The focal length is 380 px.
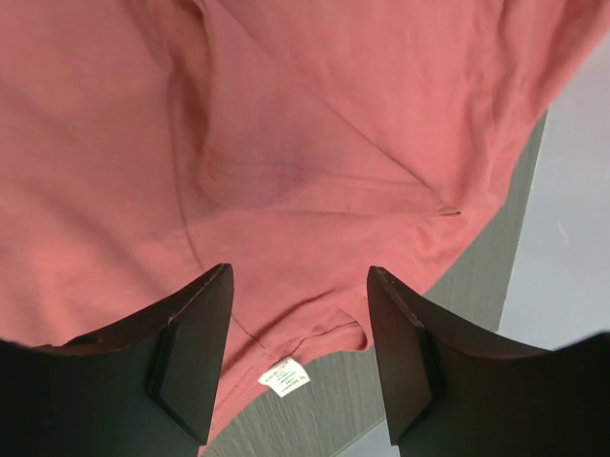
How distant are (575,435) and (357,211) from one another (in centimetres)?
20.8

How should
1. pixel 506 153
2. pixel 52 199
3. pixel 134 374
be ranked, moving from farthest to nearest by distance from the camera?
1. pixel 506 153
2. pixel 52 199
3. pixel 134 374

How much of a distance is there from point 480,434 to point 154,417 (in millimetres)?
59

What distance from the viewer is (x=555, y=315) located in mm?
397

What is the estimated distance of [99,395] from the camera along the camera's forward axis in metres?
0.056

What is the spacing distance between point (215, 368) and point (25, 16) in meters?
0.129

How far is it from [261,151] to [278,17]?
0.060m

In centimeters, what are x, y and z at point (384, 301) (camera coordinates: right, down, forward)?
(2.5, 2.3, 11.8)

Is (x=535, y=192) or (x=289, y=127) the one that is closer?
(x=289, y=127)

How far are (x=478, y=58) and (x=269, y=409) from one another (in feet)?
0.954

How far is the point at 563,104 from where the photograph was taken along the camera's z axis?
0.310 m

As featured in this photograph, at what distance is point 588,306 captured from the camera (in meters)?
0.362

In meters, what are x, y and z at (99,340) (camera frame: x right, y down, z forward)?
(-0.039, 0.021, 0.072)

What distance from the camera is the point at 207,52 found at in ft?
0.504

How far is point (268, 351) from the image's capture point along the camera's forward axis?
0.803ft

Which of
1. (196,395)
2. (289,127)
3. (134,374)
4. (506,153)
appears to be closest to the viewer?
(134,374)

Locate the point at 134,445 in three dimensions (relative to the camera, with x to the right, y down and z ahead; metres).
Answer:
(-0.032, 0.041, 0.071)

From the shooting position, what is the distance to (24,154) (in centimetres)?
13.8

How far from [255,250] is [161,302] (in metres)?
0.116

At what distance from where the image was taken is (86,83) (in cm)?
13.9

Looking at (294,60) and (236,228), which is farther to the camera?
(236,228)

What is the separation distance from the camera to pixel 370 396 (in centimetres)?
36.9
